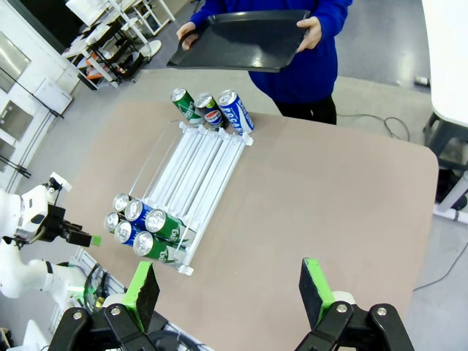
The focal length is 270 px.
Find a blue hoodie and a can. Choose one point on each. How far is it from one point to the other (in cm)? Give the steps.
Blue hoodie: pixel (306, 82), depth ≈ 82.1 cm
Can: pixel (231, 105), depth ≈ 62.1 cm
Difference across the image ≈ 28.5 cm
Depth difference = 82.1 - 62.1 = 20.0 cm
Straight-line distance = √(difference across the image² + depth difference²) = √(28.5² + 20.0²) = 34.8 cm
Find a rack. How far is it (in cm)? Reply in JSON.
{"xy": [184, 175], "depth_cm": 72.9}
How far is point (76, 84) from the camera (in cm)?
352.2
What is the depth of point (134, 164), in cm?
84.8
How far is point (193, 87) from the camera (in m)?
2.262
